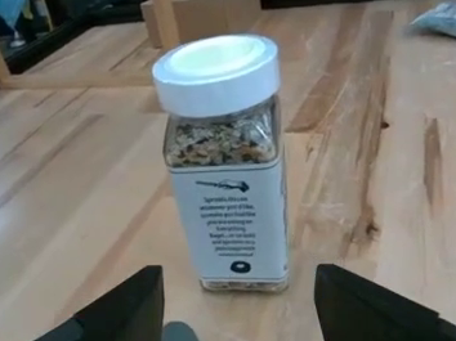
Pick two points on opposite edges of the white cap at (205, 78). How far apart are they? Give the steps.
Real span: about 4.1 cm
Opposite edges: (156, 87), (277, 65)
Apparent span = sqrt((277 - 156)^2 + (87 - 65)^2) = 123 px
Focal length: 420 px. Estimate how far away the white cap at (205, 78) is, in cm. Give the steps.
Distance from the camera = focal length * real span / apparent span = 420 * 4.1 / 123 = 14.0 cm
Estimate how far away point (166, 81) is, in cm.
14.2
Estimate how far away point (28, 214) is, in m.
0.295
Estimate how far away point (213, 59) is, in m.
0.146
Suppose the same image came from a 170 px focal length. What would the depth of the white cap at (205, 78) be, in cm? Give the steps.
Distance from the camera = focal length * real span / apparent span = 170 * 4.1 / 123 = 5.7 cm
